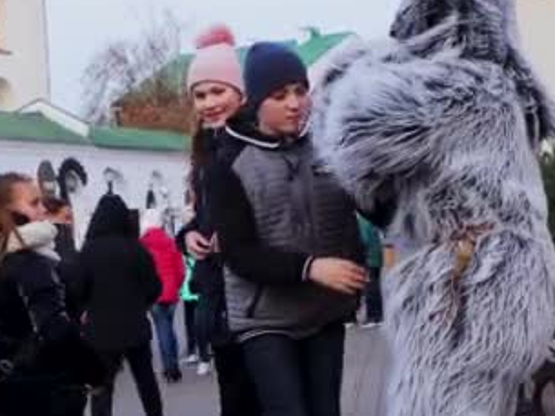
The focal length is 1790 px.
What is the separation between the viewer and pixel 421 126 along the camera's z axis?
5.65 m

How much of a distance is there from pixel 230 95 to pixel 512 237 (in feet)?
5.84

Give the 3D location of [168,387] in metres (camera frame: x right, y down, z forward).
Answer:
(-1.06, 1.74, 17.36)

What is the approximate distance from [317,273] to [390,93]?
0.76 m

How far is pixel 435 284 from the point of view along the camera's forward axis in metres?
5.79

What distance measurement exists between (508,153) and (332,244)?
2.85ft

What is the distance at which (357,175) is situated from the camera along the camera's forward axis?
5791 mm

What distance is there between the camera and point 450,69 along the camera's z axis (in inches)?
226

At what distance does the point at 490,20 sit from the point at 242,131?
1229 mm

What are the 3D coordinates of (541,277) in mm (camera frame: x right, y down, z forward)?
(853, 223, 5823)

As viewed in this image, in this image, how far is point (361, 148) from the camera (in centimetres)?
570

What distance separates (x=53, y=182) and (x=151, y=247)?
75.3ft

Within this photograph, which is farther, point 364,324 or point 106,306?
point 364,324

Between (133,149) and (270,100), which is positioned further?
(133,149)

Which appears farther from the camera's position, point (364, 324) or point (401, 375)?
point (364, 324)

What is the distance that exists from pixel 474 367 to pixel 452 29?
1.09m

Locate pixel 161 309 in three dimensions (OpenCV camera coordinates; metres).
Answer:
(-1.19, 1.04, 18.28)

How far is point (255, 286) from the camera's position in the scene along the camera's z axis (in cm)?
632

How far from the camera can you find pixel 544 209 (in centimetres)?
589

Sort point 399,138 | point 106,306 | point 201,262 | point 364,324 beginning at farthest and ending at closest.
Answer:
point 364,324 > point 106,306 > point 201,262 > point 399,138

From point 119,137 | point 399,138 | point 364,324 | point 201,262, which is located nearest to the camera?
point 399,138

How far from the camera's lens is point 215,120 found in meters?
7.13

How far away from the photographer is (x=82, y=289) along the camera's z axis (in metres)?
12.6
